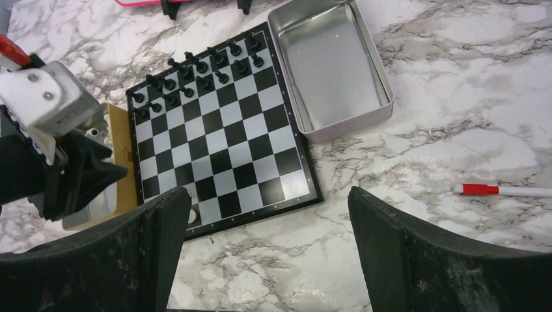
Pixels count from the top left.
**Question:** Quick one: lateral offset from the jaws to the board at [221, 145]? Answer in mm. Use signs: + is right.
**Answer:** -75

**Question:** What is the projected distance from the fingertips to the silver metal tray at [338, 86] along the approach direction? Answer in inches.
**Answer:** 9.4

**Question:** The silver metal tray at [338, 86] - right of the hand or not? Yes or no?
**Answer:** Yes

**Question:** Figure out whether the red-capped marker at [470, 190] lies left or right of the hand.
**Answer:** right

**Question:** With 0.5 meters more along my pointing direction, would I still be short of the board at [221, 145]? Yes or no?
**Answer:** No

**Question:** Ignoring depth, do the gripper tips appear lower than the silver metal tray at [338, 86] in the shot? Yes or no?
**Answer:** Yes

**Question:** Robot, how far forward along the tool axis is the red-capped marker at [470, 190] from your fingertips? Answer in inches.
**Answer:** 3.3

